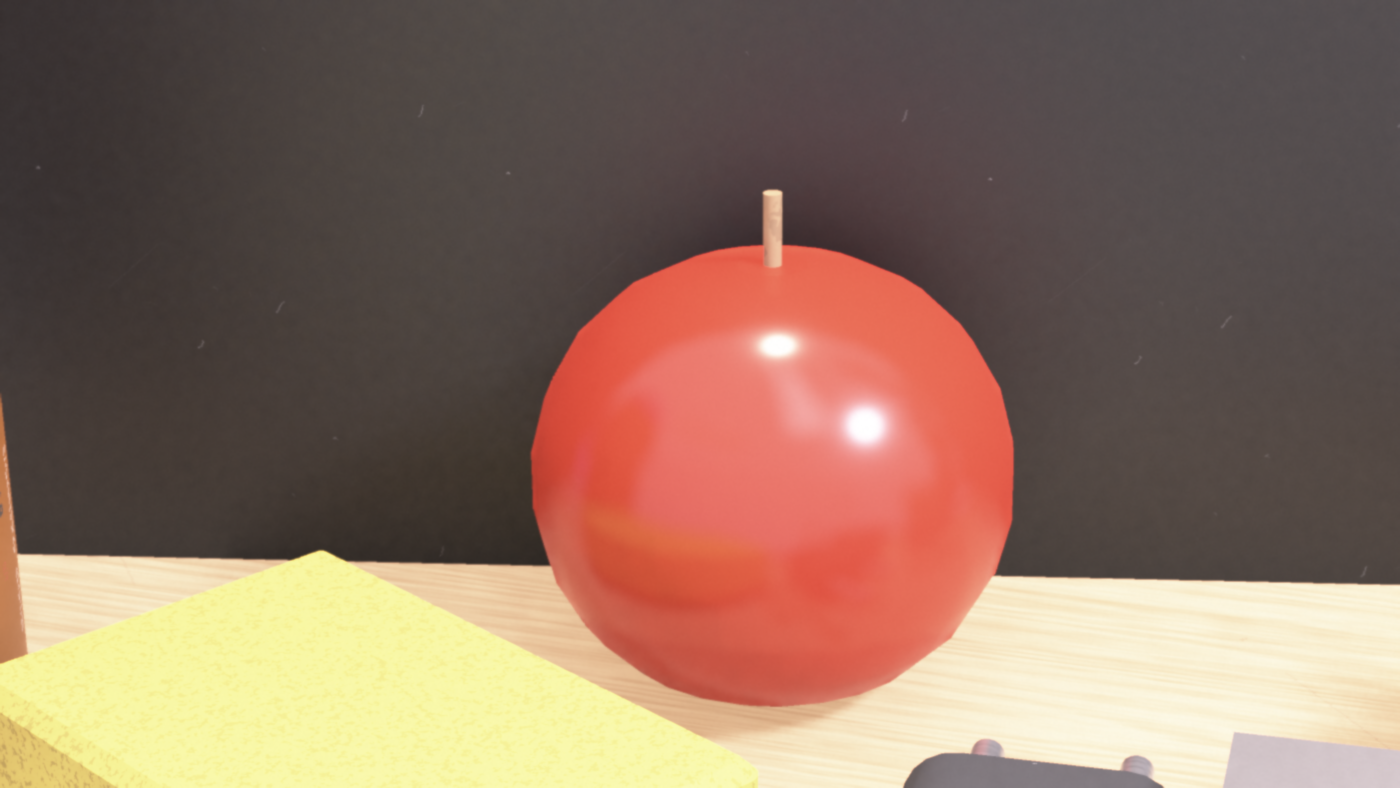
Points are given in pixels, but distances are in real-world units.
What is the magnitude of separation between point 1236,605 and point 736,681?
0.091 meters

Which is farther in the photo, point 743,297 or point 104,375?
point 104,375

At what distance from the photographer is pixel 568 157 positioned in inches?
16.36

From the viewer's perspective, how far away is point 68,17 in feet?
1.357

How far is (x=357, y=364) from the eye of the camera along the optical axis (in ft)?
1.411

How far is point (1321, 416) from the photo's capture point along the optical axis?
1.382 feet

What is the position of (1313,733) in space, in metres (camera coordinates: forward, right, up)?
(0.386, 0.084, -0.047)

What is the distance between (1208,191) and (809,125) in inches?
2.33

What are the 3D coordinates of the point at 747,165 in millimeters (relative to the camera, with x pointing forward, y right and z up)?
(414, 7, 34)

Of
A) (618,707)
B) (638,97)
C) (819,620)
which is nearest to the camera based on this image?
(618,707)

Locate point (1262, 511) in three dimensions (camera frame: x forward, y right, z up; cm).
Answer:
(42.8, 8.6, -1.8)

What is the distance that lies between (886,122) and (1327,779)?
134 mm

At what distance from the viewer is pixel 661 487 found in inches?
14.30

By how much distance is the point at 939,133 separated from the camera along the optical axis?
1.345 ft

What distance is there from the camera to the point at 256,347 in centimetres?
43.0

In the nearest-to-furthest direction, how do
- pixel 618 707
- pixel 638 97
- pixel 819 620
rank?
1. pixel 618 707
2. pixel 819 620
3. pixel 638 97

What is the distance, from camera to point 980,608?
42.4cm

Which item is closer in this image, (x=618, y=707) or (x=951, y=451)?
(x=618, y=707)

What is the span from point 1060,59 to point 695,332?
0.246 ft

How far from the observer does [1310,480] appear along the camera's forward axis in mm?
425

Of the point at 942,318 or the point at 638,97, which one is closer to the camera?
the point at 942,318

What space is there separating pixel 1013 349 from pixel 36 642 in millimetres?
152

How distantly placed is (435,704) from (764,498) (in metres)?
0.052
